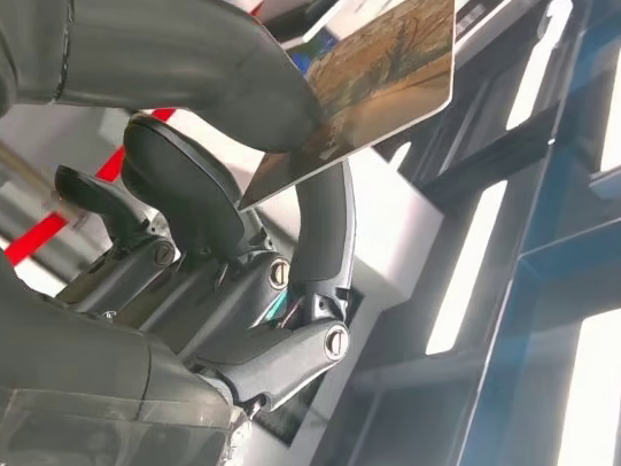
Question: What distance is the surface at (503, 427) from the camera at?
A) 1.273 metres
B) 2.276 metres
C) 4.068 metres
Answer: B

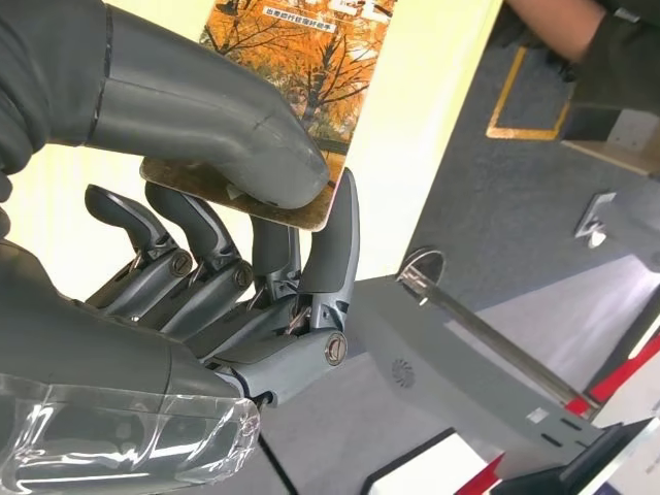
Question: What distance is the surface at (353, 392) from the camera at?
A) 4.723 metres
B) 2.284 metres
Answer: B

